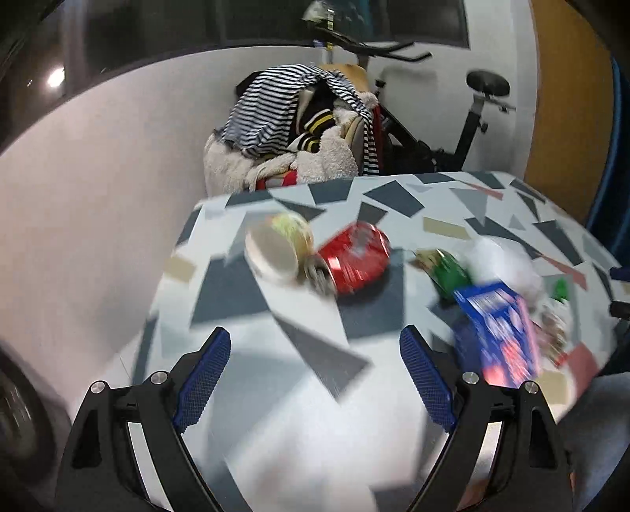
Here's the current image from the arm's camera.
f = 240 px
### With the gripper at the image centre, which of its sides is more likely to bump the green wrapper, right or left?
Right.

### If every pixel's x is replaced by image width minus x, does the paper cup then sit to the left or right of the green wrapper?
Right.

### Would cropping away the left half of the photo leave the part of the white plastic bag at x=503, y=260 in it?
Yes.

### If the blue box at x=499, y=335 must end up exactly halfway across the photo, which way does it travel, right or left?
Left.

